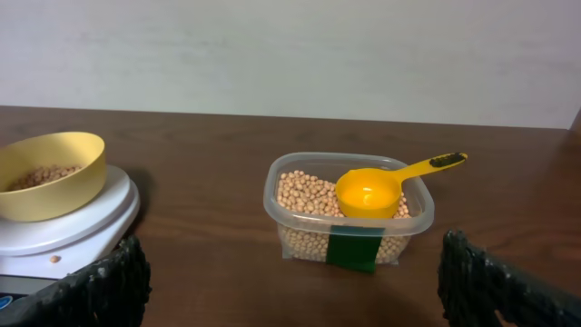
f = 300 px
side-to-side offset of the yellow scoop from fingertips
right: 81 mm
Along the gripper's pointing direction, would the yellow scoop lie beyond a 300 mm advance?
nope
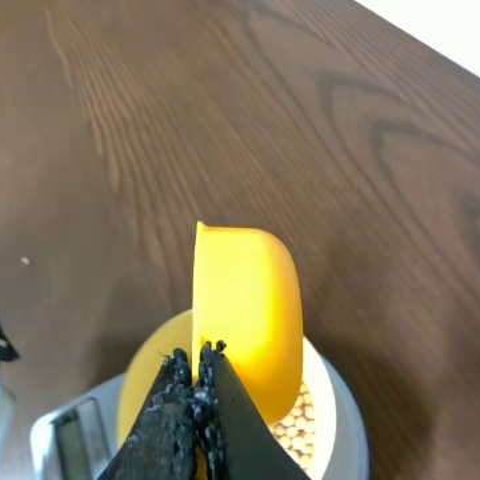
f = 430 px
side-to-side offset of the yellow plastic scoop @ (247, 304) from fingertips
right: 16 mm
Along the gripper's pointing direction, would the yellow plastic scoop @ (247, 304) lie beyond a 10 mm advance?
yep
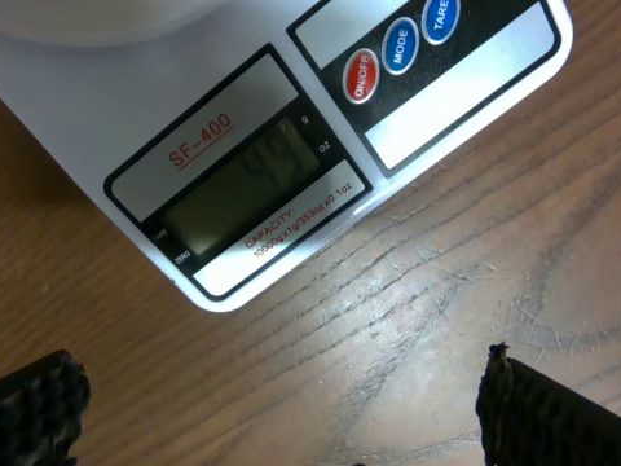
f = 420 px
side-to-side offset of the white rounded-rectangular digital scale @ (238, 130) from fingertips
left: 14 mm
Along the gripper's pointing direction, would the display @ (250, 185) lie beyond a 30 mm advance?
yep
